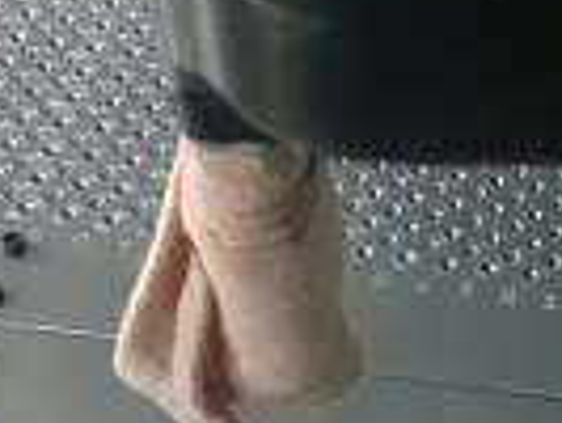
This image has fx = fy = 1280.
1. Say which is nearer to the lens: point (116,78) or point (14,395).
Point (14,395)
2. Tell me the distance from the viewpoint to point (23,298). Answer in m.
Approximately 0.593 m
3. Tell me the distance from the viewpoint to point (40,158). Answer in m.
Approximately 0.657 m
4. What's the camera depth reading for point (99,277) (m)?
Approximately 0.603 m
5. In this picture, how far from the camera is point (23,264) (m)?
Approximately 0.608 m
